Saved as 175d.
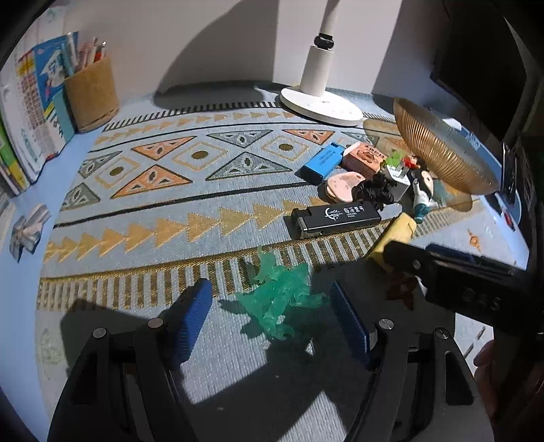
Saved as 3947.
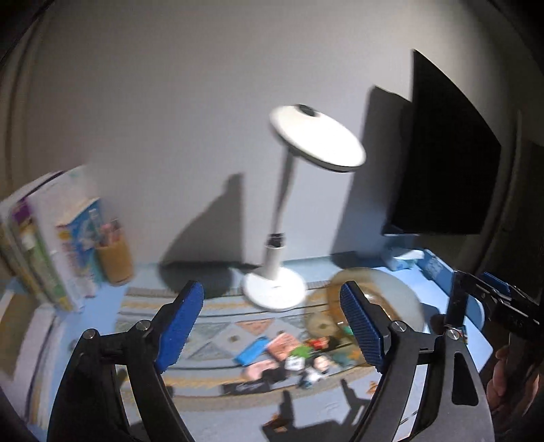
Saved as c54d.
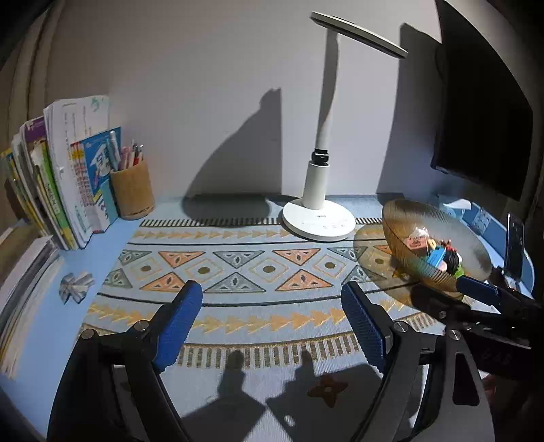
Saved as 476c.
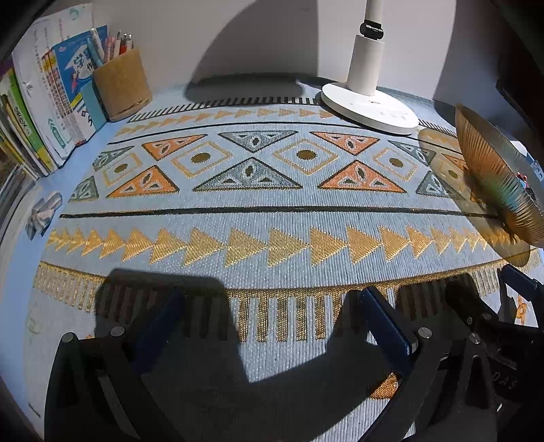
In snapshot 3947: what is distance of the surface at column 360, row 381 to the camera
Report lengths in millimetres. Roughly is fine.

around 294 mm

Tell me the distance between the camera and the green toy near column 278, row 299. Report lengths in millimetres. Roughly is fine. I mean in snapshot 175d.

around 116 mm

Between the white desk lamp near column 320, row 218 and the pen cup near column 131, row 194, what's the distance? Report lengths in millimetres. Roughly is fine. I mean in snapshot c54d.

around 407 mm

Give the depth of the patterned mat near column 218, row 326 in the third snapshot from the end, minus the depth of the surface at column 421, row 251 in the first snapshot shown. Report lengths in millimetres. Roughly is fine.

285 mm

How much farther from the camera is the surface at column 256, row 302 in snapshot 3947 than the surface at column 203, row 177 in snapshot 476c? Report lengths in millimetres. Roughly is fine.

291 mm

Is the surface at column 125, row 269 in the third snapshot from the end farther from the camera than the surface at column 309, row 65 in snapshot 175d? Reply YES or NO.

YES

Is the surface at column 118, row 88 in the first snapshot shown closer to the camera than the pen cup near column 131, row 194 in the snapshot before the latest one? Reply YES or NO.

YES

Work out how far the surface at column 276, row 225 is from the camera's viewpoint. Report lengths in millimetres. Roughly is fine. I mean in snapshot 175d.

around 164 mm

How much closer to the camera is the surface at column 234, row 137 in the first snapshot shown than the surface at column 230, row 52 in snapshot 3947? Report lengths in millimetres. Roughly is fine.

95 mm

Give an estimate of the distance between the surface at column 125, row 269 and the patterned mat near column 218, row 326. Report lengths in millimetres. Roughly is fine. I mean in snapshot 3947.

around 280 mm

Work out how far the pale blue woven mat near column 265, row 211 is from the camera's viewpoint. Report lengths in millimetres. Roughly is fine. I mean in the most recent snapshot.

around 146 mm

